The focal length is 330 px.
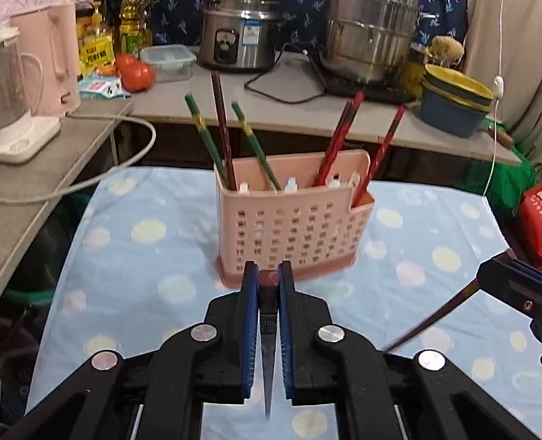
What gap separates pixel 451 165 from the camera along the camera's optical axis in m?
0.886

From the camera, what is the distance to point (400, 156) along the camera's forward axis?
2.864 feet

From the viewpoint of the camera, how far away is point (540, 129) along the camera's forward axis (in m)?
0.991

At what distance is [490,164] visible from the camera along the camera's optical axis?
852 mm

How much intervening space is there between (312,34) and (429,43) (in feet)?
1.485

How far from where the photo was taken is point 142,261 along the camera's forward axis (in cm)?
40.5

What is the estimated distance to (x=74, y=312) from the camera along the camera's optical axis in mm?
331

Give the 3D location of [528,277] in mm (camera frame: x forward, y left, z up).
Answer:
(123, -128, -33)

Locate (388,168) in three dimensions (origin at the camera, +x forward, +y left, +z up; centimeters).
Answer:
(90.5, -34.7, 14.6)

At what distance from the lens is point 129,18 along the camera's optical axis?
0.777 meters

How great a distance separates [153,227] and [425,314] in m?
0.397

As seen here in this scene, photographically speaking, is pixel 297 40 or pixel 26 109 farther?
pixel 297 40

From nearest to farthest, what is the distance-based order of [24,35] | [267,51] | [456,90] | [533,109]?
[24,35], [456,90], [267,51], [533,109]

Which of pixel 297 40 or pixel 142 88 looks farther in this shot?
pixel 297 40

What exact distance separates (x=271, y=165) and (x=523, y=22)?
1.205m

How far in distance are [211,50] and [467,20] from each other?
0.942 metres

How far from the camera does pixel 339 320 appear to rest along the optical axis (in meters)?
0.370

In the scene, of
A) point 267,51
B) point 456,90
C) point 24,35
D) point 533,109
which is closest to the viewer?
point 24,35

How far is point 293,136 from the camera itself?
0.780 metres

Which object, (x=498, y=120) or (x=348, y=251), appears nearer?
(x=348, y=251)

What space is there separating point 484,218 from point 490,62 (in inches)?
30.71

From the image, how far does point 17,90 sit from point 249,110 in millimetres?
500

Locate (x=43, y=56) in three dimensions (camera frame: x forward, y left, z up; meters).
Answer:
(0.442, 0.433, 0.295)
